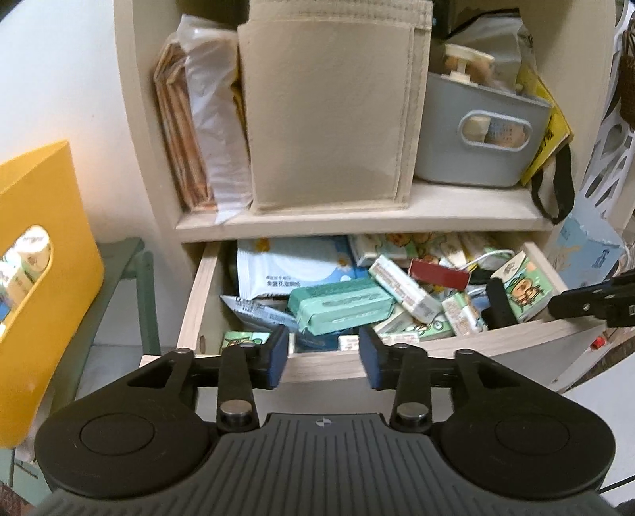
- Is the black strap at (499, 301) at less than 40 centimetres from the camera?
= yes
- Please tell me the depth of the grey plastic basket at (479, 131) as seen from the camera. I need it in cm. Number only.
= 23.1
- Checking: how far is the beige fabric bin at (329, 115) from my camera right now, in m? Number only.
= 0.181
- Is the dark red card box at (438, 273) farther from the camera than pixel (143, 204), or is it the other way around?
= dark red card box at (438, 273)
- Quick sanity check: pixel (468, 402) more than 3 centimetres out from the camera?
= yes
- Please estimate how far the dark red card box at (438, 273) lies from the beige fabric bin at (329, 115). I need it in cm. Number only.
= 16.4
